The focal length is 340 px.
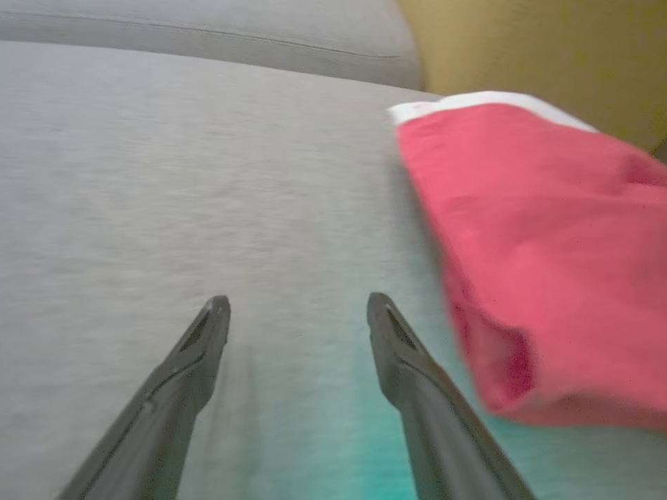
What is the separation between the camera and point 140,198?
0.464ft

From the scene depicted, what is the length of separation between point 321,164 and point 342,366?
115 millimetres

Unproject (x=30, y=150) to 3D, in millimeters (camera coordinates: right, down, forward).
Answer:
(-140, -47, 144)

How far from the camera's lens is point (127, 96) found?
0.190 meters

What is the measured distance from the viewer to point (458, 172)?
0.154 m

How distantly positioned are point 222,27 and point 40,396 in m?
0.430

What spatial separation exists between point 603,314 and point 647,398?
0.086 feet

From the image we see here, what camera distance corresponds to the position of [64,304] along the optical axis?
0.104 metres

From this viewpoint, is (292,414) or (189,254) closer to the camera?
(292,414)

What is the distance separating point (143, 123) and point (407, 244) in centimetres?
15.1

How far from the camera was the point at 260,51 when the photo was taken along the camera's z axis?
16.17 inches

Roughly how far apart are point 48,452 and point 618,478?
0.610 ft

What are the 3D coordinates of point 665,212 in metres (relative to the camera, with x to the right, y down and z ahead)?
(0.128, -0.014, 0.143)

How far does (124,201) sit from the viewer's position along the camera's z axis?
5.46 inches

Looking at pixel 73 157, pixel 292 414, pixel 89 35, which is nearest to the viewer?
pixel 292 414

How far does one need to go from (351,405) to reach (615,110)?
19.46 inches

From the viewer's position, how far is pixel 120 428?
6.0 centimetres

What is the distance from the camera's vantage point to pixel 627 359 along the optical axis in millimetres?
106

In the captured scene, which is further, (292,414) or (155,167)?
(155,167)

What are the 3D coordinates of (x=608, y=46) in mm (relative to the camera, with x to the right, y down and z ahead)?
(275, -203, 377)

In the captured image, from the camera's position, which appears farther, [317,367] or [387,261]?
[387,261]

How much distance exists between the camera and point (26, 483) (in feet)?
0.239

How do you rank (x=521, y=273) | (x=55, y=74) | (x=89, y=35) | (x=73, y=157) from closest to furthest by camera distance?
(x=521, y=273) < (x=73, y=157) < (x=55, y=74) < (x=89, y=35)
